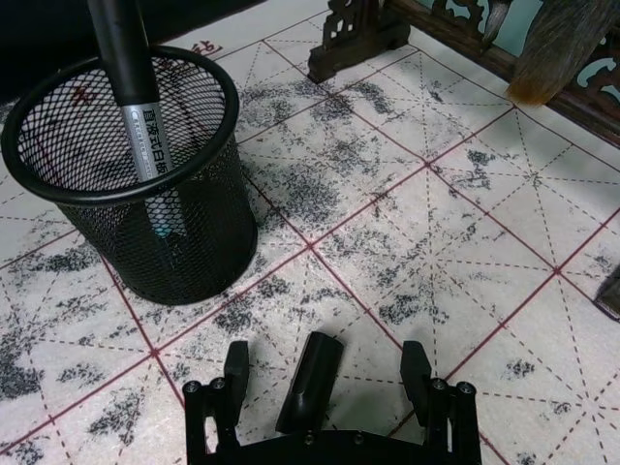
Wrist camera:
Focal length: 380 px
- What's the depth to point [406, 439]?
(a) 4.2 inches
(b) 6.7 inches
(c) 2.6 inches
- b
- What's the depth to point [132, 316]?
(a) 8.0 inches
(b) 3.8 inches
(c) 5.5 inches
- a
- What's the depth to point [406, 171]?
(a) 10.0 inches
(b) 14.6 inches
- a
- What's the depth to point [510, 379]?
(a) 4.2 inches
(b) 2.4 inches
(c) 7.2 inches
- c
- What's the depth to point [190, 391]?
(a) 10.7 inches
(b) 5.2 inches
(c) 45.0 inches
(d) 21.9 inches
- b
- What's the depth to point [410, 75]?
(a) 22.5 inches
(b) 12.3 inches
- b
